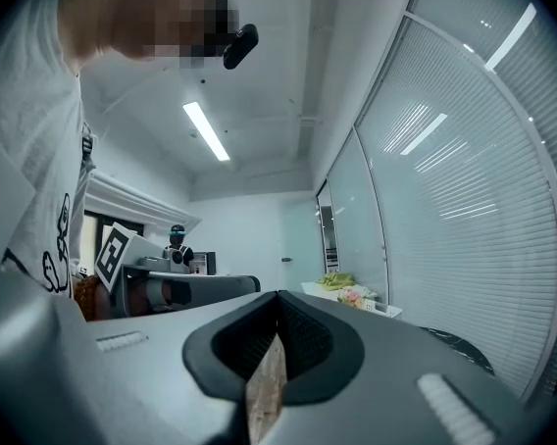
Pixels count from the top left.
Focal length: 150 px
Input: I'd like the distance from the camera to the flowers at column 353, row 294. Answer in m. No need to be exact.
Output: 0.6
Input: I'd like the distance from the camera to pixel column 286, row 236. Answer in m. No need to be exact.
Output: 3.2
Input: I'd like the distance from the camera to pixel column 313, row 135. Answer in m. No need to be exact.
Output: 2.8
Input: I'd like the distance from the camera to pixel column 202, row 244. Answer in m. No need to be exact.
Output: 3.3
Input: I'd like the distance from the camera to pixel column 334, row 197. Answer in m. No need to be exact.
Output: 2.1
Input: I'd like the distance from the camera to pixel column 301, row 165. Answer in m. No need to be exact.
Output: 3.5
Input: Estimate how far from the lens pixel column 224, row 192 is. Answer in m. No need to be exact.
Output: 3.5
